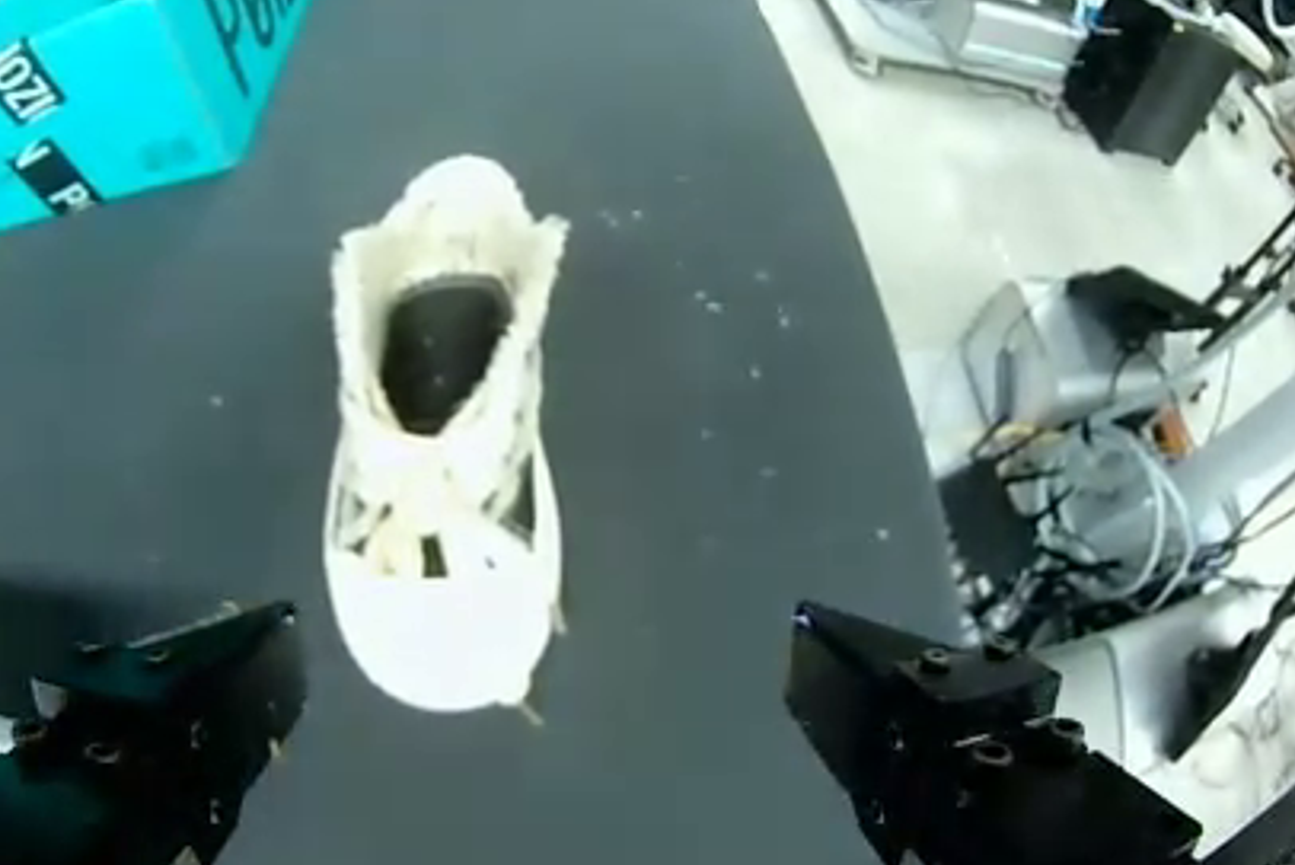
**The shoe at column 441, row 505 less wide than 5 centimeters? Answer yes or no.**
No.

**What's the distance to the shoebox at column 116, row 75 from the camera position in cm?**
33.6 centimeters.

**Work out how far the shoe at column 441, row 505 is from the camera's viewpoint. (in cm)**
23.0 centimeters.

